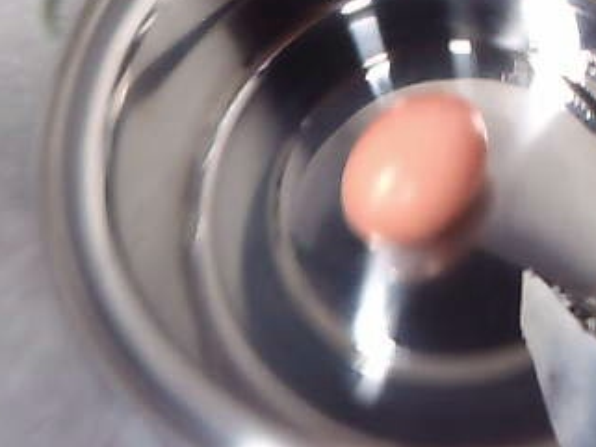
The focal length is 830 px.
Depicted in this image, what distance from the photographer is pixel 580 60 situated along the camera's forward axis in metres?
0.307

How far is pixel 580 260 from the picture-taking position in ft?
1.003

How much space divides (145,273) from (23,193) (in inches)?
6.93

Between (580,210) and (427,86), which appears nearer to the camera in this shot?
(580,210)

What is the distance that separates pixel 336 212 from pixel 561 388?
21.5 cm

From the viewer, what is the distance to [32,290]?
0.401 meters

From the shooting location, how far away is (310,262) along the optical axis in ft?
1.092

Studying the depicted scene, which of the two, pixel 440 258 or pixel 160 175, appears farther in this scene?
pixel 440 258

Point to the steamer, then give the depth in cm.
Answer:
(179, 134), 29.9 cm

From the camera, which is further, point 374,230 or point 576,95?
point 576,95

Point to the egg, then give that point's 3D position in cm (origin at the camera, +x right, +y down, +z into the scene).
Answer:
[416, 173], at (3.9, -1.7, 27.7)

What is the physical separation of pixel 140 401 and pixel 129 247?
0.060 m

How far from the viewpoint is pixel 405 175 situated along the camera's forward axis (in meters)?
0.277

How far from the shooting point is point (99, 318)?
0.240m

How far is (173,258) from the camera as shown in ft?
0.977

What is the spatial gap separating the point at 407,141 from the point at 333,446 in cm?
10.7

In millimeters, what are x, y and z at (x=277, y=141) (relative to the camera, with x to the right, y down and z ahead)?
(-8, -33, 333)

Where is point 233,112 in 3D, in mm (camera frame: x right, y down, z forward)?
(-25, -43, 317)

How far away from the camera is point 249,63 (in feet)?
1.031
